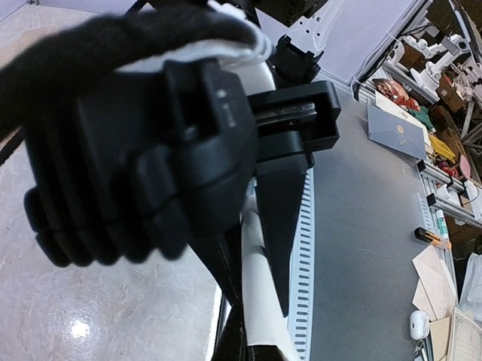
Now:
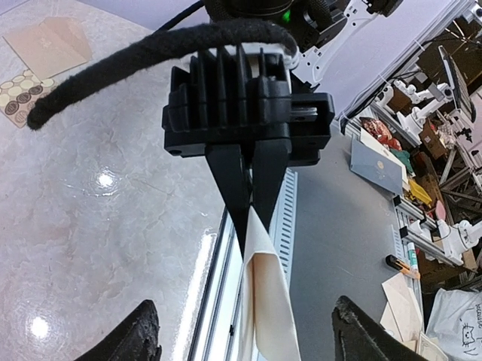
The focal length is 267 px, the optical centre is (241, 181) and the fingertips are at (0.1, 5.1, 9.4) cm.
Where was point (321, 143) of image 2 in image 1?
[327, 144]
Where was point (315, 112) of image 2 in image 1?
[313, 110]
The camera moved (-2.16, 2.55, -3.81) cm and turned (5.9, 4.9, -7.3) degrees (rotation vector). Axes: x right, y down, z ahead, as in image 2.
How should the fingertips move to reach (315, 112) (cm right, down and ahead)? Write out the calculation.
In image 1: (313, 110)
Lens distortion: small
Without the rotation = (313, 110) rotated by (-5.9, -4.9, 7.3) degrees = (294, 148)
Disparity in y = 148 - 112 = 36 px
Pixels from centre = 148 - 181 = -33 px
Depth = (focal length · move down - pixels from centre · move ahead) / disparity = (267 · 2.55 - (-33) · (-3.81)) / 36 = (680.85 - 125.73) / 36 = 555.12 / 36 = 15.4 cm
Right of the camera ≈ 4.4 cm
Down from the camera ≈ -4.2 cm
From the fingertips = (right, down, depth) - fingertips = (4.4, -4.2, 15.4) - (0.1, 5.1, 9.4) = (4.3, -9.3, 6.0) cm
If I closed now, would that point be between the fingertips? no
